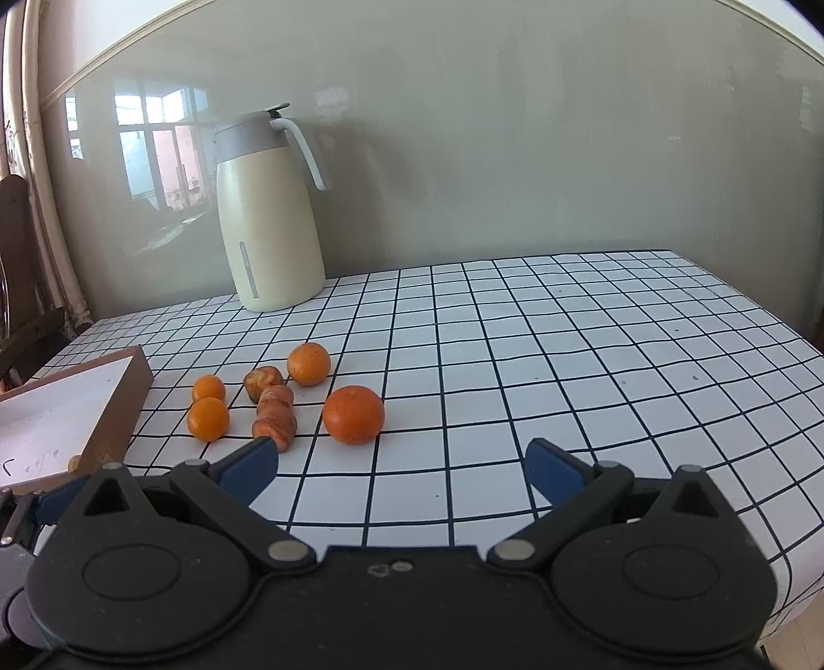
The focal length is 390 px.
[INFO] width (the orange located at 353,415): 0.04 metres.
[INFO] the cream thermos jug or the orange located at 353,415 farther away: The cream thermos jug.
